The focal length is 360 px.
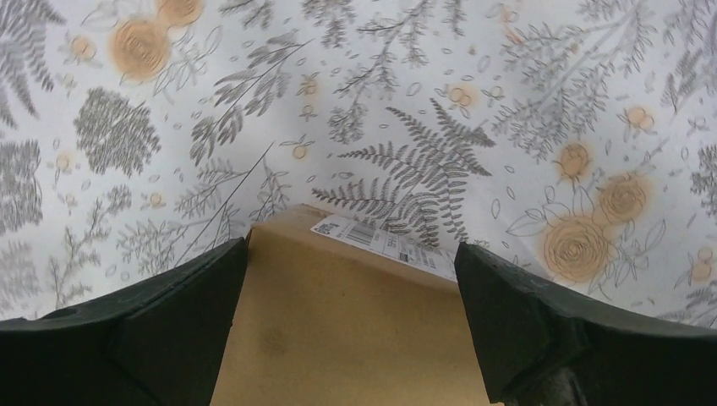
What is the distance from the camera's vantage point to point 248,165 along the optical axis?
0.243m

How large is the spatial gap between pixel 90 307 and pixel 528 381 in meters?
0.105

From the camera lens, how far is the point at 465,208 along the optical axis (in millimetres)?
235

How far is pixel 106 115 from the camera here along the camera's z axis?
0.812ft

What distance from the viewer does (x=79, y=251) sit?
0.260 m

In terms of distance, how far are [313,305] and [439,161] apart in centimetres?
12.9

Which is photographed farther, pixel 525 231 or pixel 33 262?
pixel 33 262

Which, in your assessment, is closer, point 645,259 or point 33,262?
point 645,259

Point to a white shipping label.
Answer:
(385,244)

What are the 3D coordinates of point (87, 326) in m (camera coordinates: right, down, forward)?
(-0.048, 0.021, 0.064)

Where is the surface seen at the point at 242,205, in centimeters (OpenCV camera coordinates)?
(-8.0, -0.1, 24.6)

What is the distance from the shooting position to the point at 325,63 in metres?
0.232

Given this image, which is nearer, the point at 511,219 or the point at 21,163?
the point at 511,219

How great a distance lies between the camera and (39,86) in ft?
0.817

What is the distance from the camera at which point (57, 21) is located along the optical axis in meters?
0.243

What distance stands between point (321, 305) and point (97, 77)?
0.751 ft

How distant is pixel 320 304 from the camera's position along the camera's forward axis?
14.9cm

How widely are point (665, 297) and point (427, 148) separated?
180mm
